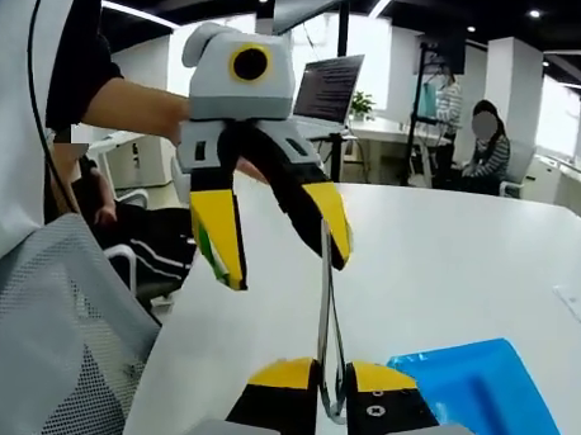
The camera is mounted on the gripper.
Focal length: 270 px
**Question:** Estimate, in the real 3D scene, the distance from the spot at pixel (414, 183) to the spot at pixel (202, 280).
**Answer:** Straight line: 226.3 cm.

**Question:** If I'm looking through this camera, how far away is the spot at pixel (414, 183)?
**Answer:** Approximately 220.4 cm.

**Question:** Depth estimate for the spot at pixel (368, 76), please.
**Answer:** Depth: 375.4 cm.

**Question:** distance camera the spot at pixel (169, 197)
**Answer:** I'd say 274.8 cm.

**Question:** How much distance separates the camera from the spot at pixel (496, 275)?
**Answer:** Approximately 31.7 cm.

**Question:** I want to know how far the spot at pixel (511, 364) is from the camera.
**Answer:** Looks like 13.9 cm.

**Question:** Range to the spot at pixel (202, 280)?
**Answer:** 33.8 cm from the camera.

